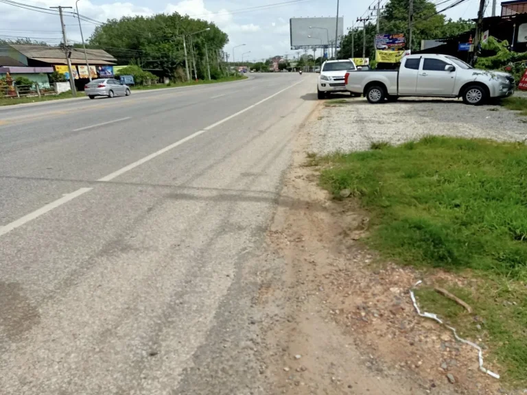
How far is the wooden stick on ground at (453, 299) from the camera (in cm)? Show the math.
Endpoints: (436, 287), (472, 311)
True span ~ 30.2 cm
Span in pixels = sqrt((472 - 436)**2 + (311 - 287)**2) = 43 px
Focal length ~ 420 px
Distance = focal length * true span / span in pixels = 420 * 30.2 / 43 = 295.0 cm
